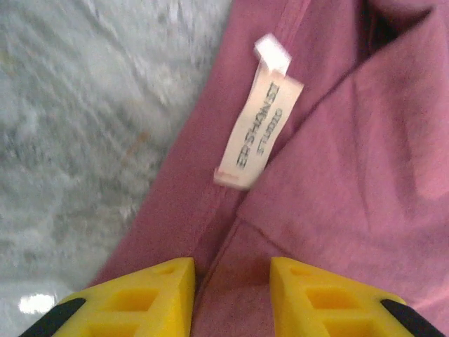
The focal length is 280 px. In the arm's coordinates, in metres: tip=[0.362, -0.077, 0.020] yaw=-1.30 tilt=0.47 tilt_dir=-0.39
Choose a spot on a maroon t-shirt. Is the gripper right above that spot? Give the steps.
Maroon t-shirt: at (348, 199)
Spot straight below the gripper: (229, 269)
Gap right in the image ≈ 0.048 m
Gap up in the image ≈ 0.022 m
Image right, in the arm's axes = (cos(yaw), sin(yaw)) = (cos(-1.30), sin(-1.30)) = (0.267, -0.964)
Image up, in the arm's axes = (-sin(yaw), cos(yaw)) = (0.964, 0.267)
Move = gap right · image right + gap up · image up = 0.048 · (0.267, -0.964) + 0.022 · (0.964, 0.267) = (0.034, -0.040) m
Target = tip + move = (0.362, -0.077) + (0.034, -0.040) = (0.396, -0.117) m
Distance to move = √(0.034² + (-0.040)²) = 0.052 m
Lined up (within 0.02 m)? 0.052 ≥ 0.02, so no
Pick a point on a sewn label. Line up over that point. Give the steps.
Sewn label: at (275, 93)
Spot straight below the gripper: (229, 269)
Gap right in the image ≈ 0.016 m
Gap up in the image ≈ 0.060 m
Image right, in the arm's axes = (cos(yaw), sin(yaw)) = (cos(-1.30), sin(-1.30)) = (0.267, -0.964)
Image up, in the arm's axes = (-sin(yaw), cos(yaw)) = (0.964, 0.267)
Move = gap right · image right + gap up · image up = 0.016 · (0.267, -0.964) + 0.060 · (0.964, 0.267) = (0.062, 0.001) m
Target = tip + move = (0.362, -0.077) + (0.062, 0.001) = (0.424, -0.076) m
Distance to move = √(0.062² + 0.001²) = 0.062 m
Lined up to begin with (within 0.02 m)? 0.062 ≥ 0.02, so no
